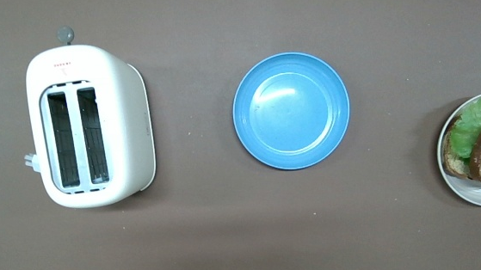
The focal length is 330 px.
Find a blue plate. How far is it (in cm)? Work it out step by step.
Position in the image: (291, 107)
Edge pixels: (291, 52), (291, 168)
Size in the image = 168 − 52 = 116 px
Physical size ≈ 19.8 cm
Depth = focal length × physical size / size in the image = 330 × 19.8 / 116 = 56.3 cm
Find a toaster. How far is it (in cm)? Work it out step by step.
Position in the image: (94, 158)
Edge pixels: (90, 46), (90, 206)
Size in the image = 206 − 46 = 160 px
Physical size ≈ 21.6 cm
Depth = focal length × physical size / size in the image = 330 × 21.6 / 160 = 44.6 cm
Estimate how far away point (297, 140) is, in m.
0.587
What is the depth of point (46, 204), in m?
0.627
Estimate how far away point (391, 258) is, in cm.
60.8
